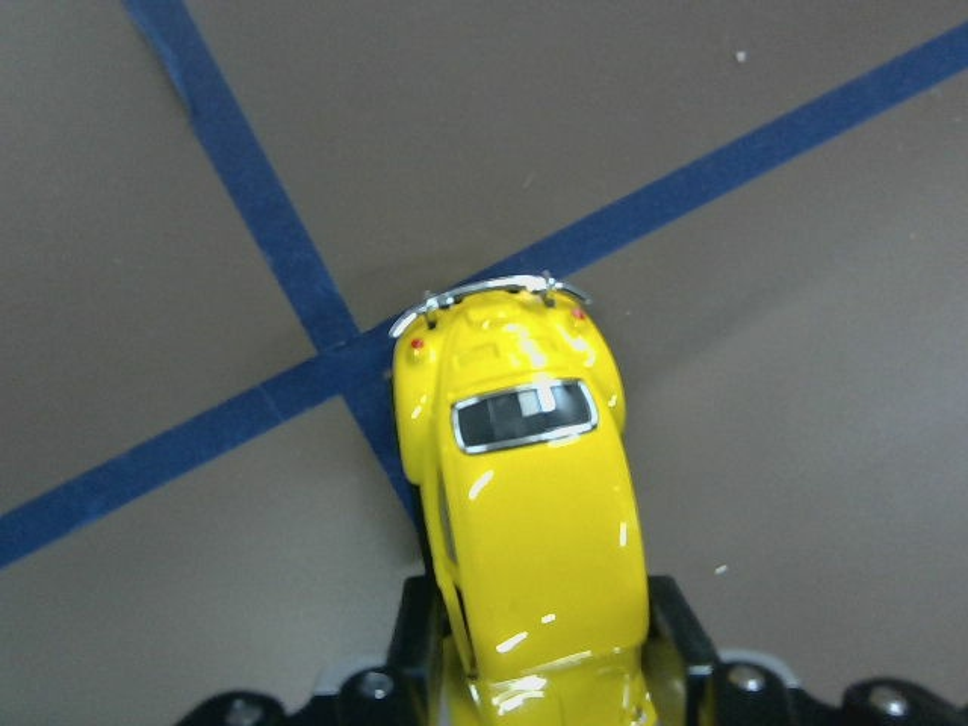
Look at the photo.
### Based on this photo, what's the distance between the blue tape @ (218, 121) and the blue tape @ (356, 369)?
That's roughly 5.5 centimetres.

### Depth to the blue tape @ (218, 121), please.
Estimated at 13.5 centimetres.

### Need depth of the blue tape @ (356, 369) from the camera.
Somewhere near 15.1 centimetres.

